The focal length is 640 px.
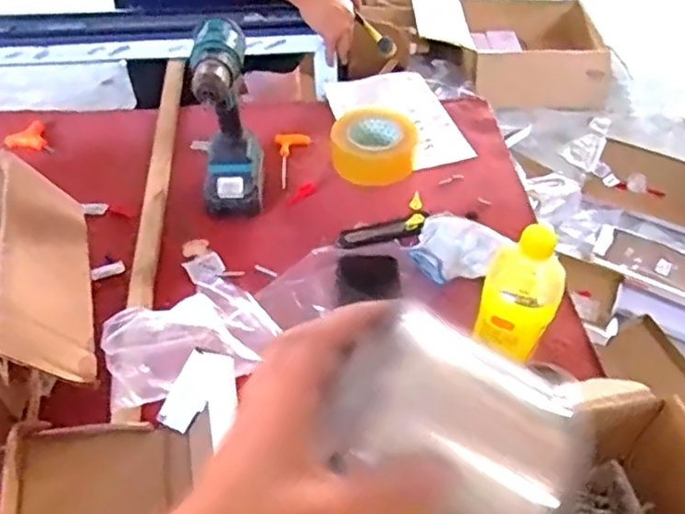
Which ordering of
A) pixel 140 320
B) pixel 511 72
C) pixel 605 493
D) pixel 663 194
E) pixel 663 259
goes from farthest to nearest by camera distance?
pixel 511 72 → pixel 663 194 → pixel 663 259 → pixel 140 320 → pixel 605 493

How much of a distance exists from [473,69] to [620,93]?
70.0 centimetres

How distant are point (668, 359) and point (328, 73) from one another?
3.805 ft

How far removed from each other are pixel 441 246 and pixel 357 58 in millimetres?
578

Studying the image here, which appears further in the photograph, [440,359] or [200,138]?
[200,138]

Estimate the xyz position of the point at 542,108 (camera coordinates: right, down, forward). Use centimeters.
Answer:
(75.9, -56.4, 241.5)

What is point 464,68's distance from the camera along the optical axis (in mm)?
2463

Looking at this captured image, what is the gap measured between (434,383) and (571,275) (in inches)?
63.29

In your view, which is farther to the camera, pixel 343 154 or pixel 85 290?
pixel 343 154

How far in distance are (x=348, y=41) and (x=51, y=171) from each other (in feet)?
1.82

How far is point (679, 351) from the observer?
5.590ft

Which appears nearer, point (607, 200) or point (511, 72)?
point (607, 200)

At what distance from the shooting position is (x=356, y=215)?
941 mm

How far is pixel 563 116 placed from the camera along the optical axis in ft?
8.03

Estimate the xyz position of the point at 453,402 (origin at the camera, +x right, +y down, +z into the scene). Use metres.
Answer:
(0.050, 0.065, 0.286)

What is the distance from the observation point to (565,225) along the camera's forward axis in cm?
197.2

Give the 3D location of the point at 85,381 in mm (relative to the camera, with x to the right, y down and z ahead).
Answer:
(-251, 122, 645)

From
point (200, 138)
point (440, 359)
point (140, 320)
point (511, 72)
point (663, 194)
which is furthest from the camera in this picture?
point (511, 72)

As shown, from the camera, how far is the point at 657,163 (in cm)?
223.8

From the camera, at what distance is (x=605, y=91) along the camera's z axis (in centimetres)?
263.2

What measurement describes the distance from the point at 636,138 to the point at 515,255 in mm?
2026

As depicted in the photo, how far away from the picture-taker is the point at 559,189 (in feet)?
6.71

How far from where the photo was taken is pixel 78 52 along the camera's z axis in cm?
116.9
